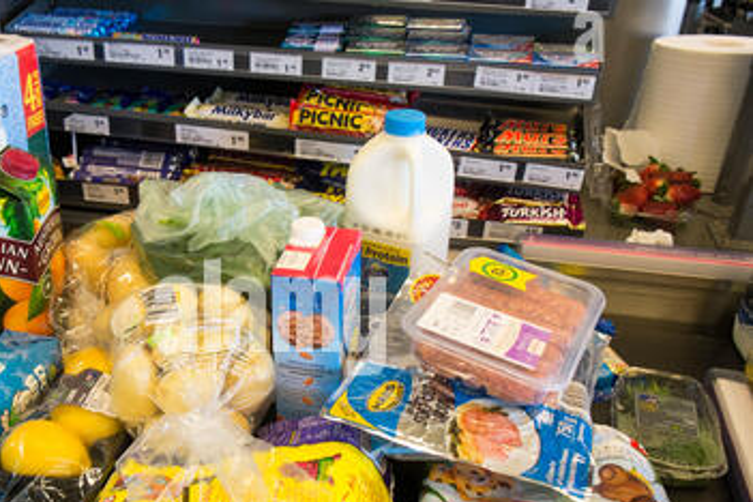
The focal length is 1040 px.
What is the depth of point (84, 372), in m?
0.994
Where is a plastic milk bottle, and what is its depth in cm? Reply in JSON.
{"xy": [400, 200], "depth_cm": 102.1}
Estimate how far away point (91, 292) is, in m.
1.098
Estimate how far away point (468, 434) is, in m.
0.842
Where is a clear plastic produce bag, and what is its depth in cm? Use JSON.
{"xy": [54, 453], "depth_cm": 90.8}
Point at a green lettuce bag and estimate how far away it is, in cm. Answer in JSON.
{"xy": [219, 224], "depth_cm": 104.8}
